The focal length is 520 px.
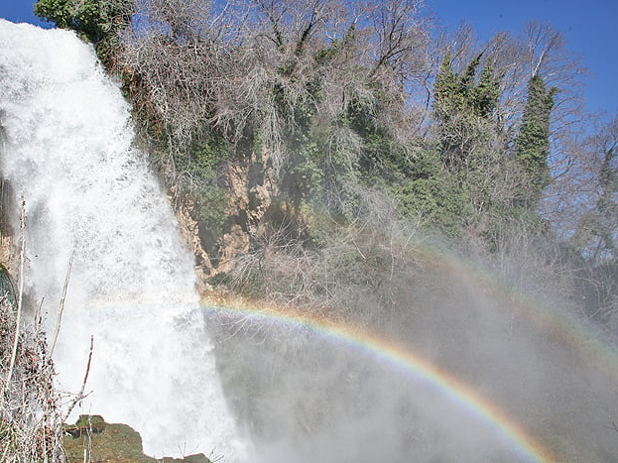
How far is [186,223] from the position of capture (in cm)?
1196

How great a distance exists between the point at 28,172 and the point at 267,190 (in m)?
5.37

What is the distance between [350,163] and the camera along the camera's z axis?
13215 mm

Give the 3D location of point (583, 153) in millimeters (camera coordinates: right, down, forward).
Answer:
(10872, -3104, 20798)

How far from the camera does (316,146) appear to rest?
42.6ft

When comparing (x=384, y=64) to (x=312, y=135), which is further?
(x=384, y=64)

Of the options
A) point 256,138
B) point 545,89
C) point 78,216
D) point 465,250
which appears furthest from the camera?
point 545,89

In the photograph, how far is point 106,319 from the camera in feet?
31.0

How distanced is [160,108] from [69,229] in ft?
11.8

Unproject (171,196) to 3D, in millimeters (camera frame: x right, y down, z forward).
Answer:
(-3118, -785, 11604)

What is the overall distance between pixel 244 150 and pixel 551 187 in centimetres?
1237

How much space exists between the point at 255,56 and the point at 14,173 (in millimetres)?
6200

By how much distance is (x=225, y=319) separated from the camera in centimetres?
1211

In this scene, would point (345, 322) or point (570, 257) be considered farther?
point (570, 257)

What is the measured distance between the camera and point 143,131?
37.7 ft

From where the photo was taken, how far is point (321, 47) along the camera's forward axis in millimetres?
13468

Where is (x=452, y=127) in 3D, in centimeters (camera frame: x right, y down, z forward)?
(472, -342, 1712)

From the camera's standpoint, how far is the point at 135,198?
35.0 feet

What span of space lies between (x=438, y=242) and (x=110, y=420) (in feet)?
31.7

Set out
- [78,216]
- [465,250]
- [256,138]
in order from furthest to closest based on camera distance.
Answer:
1. [465,250]
2. [256,138]
3. [78,216]

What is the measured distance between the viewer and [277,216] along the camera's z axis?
43.5ft

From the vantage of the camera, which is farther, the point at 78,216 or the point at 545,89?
the point at 545,89

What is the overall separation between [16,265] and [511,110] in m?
20.1
